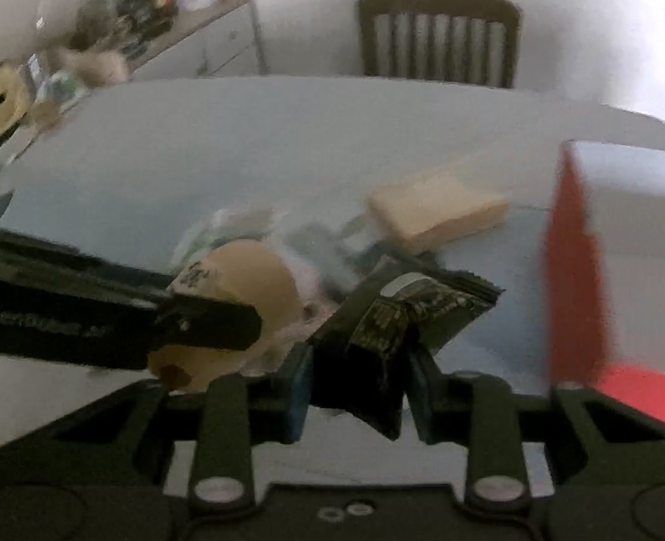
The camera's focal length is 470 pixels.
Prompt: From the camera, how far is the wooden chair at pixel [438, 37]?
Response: 1140 millimetres

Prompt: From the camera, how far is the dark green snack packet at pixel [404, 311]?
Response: 130 millimetres

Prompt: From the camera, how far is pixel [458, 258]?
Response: 397 millimetres

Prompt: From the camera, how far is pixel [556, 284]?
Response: 328 millimetres

